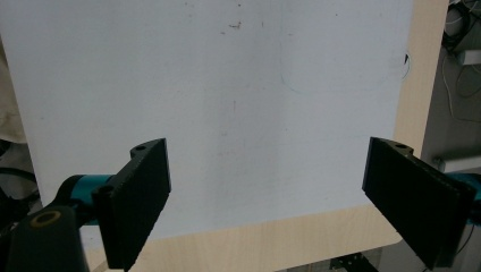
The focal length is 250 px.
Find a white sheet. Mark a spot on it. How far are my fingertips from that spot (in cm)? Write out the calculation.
Where the fingertips would meet: at (259, 150), depth ≈ 11.2 cm
White sheet: at (227, 85), depth ≈ 30.9 cm
Forward = object depth - fingertip depth = 30.9 - 11.2 = 19.7 cm
Right of the fingertips ≈ -2.5 cm
Down from the fingertips ≈ -6.9 cm
Straight-line distance = √(forward² + right² + down²) = √(19.7² + (-2.5)² + (-6.9)²) = 21.0 cm
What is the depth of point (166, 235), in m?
0.341
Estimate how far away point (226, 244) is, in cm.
39.0
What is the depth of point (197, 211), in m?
0.344
